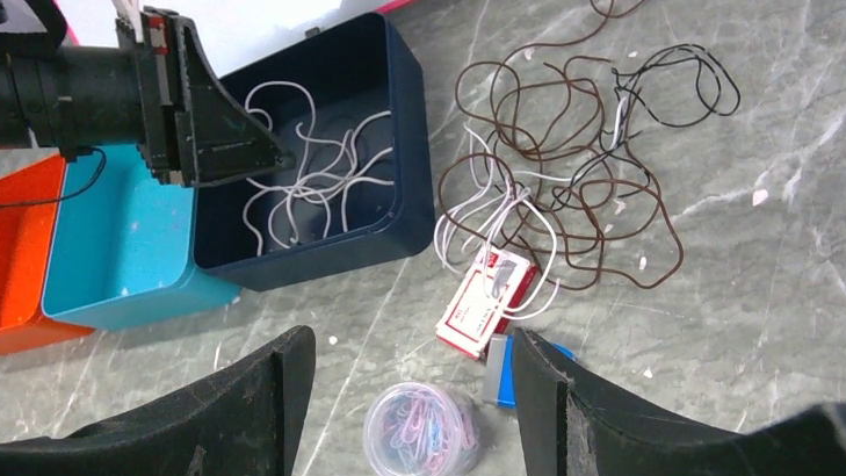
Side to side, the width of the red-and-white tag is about 0.033 meters.
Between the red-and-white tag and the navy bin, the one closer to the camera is the red-and-white tag.
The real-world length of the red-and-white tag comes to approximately 0.071 meters.
